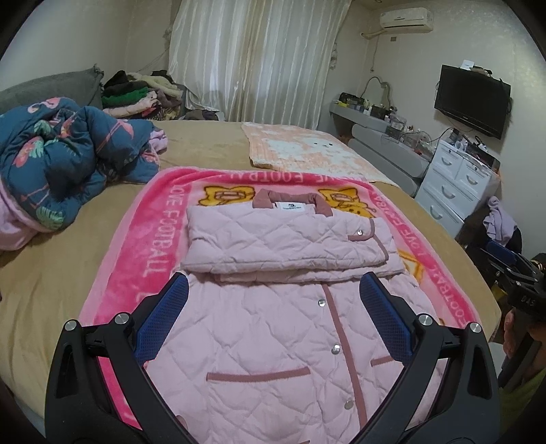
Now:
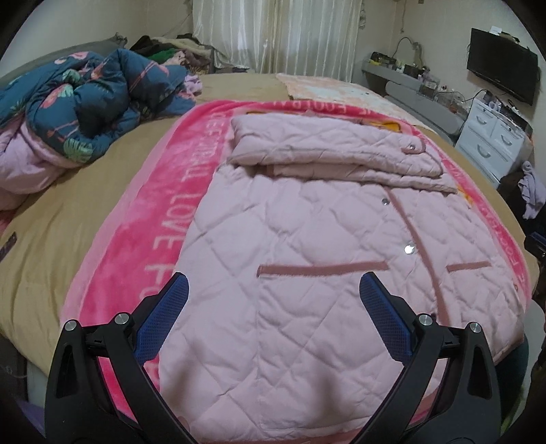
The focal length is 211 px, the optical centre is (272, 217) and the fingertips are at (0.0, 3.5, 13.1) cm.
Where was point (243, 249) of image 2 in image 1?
[195, 360]
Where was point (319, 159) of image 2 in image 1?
[261, 269]
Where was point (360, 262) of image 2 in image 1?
[284, 371]
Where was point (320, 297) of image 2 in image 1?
[250, 398]
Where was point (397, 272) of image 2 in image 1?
[317, 374]
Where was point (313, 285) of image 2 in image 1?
[246, 388]
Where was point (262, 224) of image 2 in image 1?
[210, 336]
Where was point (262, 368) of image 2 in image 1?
[214, 436]
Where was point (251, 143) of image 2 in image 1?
[200, 252]
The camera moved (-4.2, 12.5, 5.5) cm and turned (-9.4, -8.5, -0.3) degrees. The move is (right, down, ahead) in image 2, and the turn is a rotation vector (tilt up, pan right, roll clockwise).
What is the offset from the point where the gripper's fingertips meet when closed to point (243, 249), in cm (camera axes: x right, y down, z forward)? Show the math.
Match in image 1: (195, 360)
Lens distortion: too large to triangulate
Estimated depth ≈ 22.4 cm
Right of the camera = (x - centre x) × depth / focal length = (243 - 272) × 22.4 / 211 = -3.1 cm
Down from the camera = (y - centre y) × depth / focal length = (249 - 217) × 22.4 / 211 = 3.4 cm
Offset = (right, down, depth) - fingertips = (-3.1, 3.4, 22.4) - (0.0, 3.5, 13.1) = (-3.1, -0.1, 9.3) cm
Between the fingers? no
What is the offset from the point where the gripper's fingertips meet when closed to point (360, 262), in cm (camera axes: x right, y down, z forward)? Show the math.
Match in image 1: (284, 371)
Lens distortion: too large to triangulate
Estimated depth ≈ 21.1 cm
Right of the camera ≈ 9.6 cm
Down from the camera ≈ 4.9 cm
Offset = (right, down, depth) - fingertips = (9.6, 4.9, 21.1) - (0.0, 3.5, 13.1) = (9.6, 1.4, 8.0) cm
Between the fingers? no
